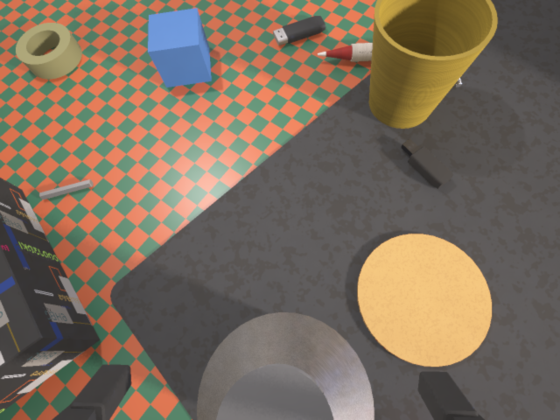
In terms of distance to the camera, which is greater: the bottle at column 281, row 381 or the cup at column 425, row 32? The cup.
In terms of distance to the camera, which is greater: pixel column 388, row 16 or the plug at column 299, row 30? The plug at column 299, row 30.
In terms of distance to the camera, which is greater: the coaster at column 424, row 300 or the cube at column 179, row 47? The cube.
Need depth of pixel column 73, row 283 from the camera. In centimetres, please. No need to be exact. 26 centimetres.
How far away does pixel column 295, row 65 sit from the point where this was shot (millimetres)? 326 millimetres.
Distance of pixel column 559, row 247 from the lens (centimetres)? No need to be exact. 25 centimetres.
